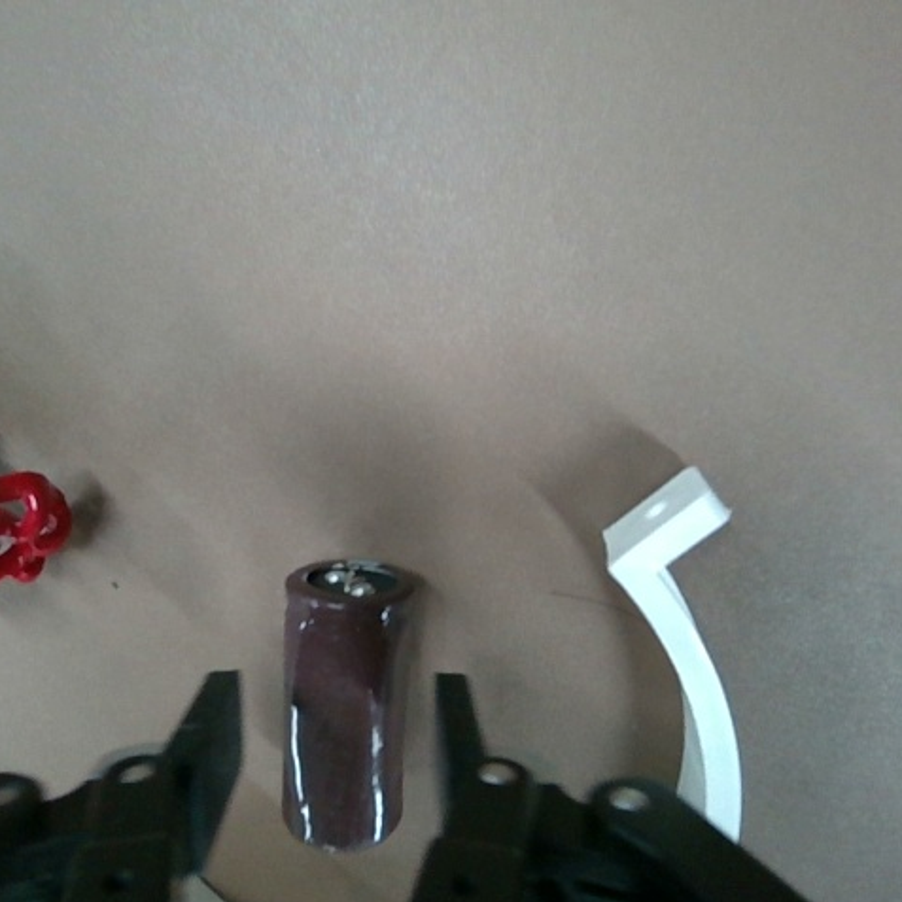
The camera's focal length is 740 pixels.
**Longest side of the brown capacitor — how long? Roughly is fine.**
~0.07 m

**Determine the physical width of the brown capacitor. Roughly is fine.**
~0.03 m

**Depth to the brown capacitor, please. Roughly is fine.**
~0.16 m

